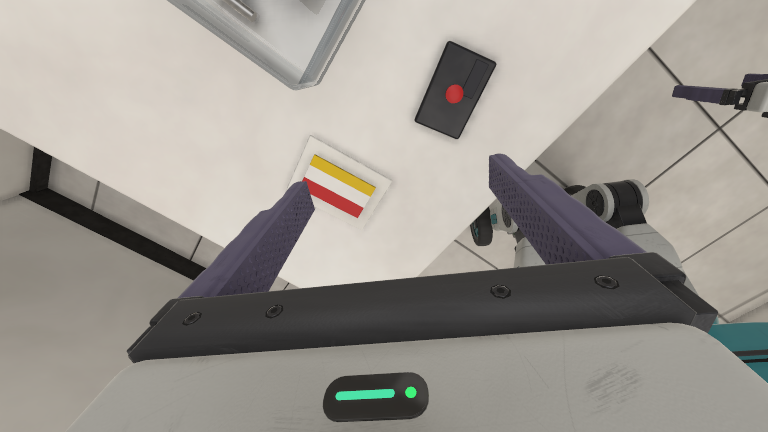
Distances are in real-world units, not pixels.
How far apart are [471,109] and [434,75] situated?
0.251 ft

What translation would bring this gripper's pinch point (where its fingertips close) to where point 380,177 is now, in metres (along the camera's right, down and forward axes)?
(-0.015, -0.045, 0.297)

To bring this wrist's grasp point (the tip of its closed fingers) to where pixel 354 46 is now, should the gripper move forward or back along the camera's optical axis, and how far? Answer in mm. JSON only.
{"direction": "forward", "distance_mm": 210}

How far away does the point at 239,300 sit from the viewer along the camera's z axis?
0.271 feet

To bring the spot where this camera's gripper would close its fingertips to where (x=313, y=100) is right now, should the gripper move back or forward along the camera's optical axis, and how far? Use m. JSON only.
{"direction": "forward", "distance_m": 0.247}

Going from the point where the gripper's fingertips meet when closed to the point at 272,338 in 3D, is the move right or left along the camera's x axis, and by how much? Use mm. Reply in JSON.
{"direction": "left", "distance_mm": 36}

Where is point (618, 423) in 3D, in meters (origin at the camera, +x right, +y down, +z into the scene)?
(0.035, 0.031, 0.042)

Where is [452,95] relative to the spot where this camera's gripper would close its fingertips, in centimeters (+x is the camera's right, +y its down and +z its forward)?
(9.3, -15.6, 22.0)

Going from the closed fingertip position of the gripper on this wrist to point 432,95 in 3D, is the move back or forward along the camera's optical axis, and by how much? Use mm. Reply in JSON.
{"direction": "forward", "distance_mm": 227}

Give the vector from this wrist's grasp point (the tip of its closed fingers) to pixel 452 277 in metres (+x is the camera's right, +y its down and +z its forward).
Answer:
(0.009, 0.040, -0.130)

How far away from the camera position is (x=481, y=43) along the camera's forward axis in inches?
16.07

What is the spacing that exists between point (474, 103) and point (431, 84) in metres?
0.072

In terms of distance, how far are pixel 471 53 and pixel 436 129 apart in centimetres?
11.3

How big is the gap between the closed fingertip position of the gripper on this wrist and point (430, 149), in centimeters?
29.7

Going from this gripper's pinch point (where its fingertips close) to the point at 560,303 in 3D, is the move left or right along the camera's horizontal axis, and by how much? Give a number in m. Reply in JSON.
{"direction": "right", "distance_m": 0.030}

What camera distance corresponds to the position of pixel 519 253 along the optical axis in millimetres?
829

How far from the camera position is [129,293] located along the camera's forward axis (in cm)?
125.9

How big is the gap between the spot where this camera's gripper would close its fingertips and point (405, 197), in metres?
0.320

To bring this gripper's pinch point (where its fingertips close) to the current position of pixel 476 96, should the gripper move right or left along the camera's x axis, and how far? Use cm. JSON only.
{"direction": "right", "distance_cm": 13.0}

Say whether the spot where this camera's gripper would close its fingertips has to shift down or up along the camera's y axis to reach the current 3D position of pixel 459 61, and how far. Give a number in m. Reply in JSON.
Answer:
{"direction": "up", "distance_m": 0.199}
